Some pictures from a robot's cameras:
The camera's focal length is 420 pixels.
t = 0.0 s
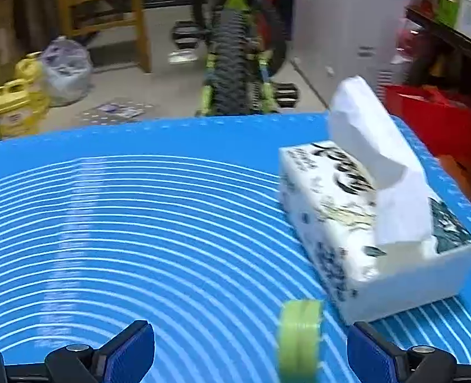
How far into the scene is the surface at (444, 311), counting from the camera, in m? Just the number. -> 0.245
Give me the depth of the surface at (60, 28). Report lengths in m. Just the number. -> 1.674
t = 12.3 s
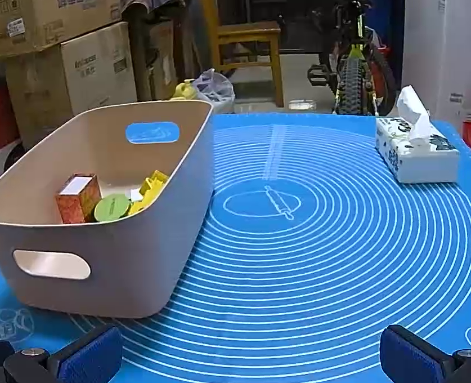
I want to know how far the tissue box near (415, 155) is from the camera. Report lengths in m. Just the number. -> 0.531
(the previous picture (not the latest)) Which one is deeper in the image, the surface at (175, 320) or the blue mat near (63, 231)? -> blue mat near (63, 231)
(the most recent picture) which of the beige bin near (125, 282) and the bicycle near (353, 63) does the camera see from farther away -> bicycle
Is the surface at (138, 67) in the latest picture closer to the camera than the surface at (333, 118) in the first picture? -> nope
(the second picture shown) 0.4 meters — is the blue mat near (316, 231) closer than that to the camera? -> nope
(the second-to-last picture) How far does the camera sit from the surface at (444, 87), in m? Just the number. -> 1.039
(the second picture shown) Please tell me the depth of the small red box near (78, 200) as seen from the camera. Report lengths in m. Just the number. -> 0.475
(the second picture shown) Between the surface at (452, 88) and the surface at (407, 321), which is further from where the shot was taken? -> surface at (452, 88)
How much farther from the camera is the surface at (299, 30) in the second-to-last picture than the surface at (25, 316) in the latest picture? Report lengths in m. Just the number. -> 1.341
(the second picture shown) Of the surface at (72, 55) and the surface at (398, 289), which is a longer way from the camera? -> surface at (72, 55)
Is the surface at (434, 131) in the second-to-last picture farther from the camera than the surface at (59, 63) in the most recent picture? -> nope
